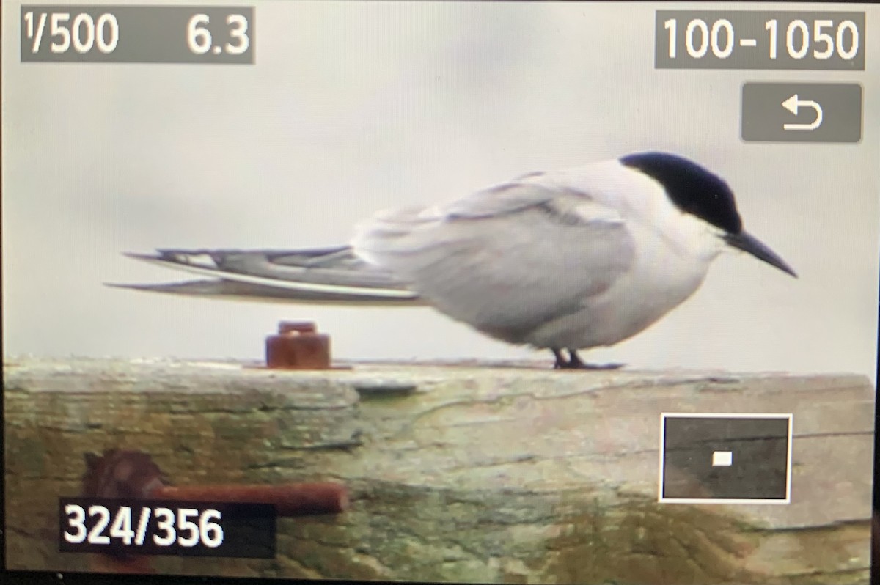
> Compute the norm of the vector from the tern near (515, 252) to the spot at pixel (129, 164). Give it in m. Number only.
0.20
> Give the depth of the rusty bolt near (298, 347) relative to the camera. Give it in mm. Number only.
631
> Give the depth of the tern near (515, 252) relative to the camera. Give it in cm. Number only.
63
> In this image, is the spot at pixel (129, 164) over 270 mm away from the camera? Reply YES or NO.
YES
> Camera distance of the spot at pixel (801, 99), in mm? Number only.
621
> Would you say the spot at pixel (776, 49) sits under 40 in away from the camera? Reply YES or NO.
YES
